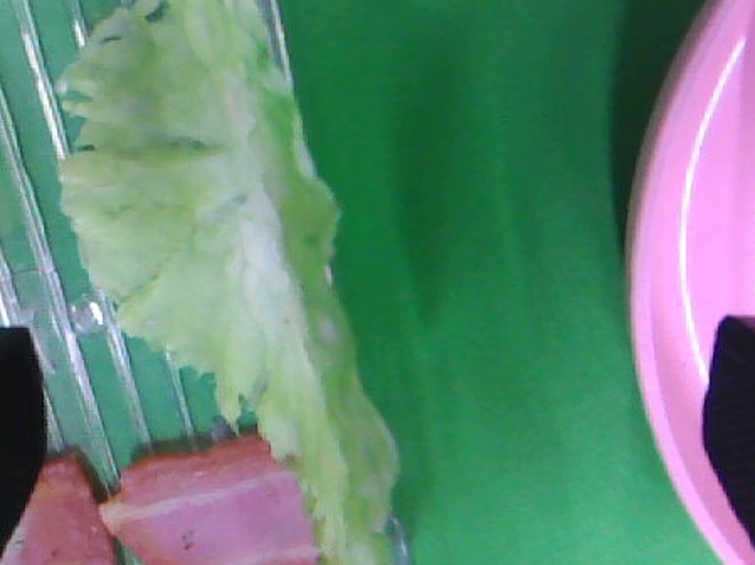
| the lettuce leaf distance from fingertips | 7 cm. |
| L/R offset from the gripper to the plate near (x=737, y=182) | Right: 8 cm. |
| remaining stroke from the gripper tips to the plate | 6 cm. |
